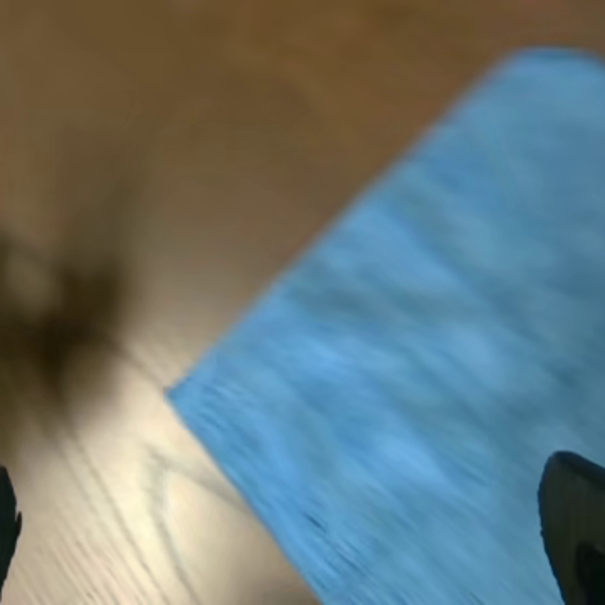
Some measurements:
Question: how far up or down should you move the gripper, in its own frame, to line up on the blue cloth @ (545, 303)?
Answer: Down by 0.048 m

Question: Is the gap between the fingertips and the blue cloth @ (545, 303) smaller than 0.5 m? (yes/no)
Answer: Yes

